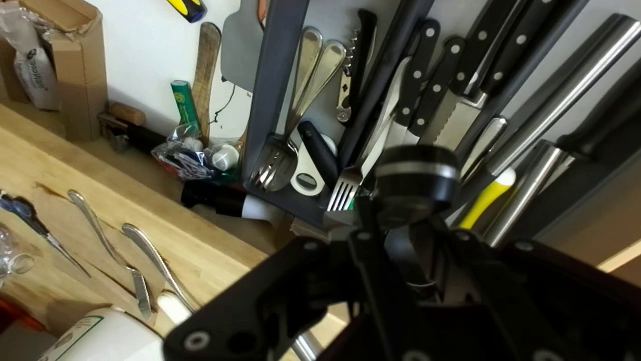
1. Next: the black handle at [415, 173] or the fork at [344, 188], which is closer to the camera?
The black handle.
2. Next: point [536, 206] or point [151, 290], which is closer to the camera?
Point [536, 206].
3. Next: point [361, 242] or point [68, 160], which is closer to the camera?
Point [361, 242].
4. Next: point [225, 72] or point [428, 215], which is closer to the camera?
Point [428, 215].
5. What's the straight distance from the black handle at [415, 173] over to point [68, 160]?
14.2 inches.
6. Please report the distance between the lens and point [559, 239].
14.7 inches.
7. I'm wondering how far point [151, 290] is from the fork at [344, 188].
10.6 inches.
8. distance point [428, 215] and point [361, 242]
1.5 inches.
